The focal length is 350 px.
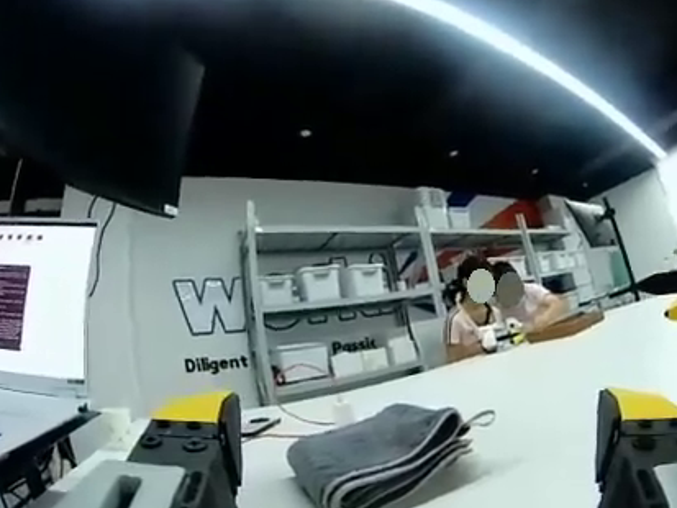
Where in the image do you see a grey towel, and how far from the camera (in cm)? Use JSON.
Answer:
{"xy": [379, 456], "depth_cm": 30.4}

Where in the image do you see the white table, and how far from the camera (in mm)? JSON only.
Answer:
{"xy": [540, 392], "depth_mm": 527}

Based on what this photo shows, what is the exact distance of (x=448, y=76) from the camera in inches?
96.58

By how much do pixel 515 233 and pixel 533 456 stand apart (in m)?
3.64

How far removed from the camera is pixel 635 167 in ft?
13.43

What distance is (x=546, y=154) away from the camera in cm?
367.2

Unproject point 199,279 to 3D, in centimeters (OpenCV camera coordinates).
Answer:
(-117.6, 21.2, 273.7)

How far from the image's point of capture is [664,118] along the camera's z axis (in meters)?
2.86

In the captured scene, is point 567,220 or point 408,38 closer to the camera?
point 408,38

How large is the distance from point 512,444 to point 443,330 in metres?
1.63

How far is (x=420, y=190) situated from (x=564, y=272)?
7.581 ft

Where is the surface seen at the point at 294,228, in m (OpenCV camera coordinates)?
(-0.329, -0.183, 2.544)

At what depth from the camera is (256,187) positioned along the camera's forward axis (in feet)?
10.60

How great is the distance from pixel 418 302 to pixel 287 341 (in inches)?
54.73

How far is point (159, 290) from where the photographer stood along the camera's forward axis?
2.56 m

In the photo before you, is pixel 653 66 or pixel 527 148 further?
pixel 527 148

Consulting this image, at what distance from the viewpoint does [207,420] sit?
9.9 centimetres

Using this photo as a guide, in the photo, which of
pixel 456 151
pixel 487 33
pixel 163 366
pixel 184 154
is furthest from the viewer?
pixel 456 151

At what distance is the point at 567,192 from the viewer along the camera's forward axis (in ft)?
15.38
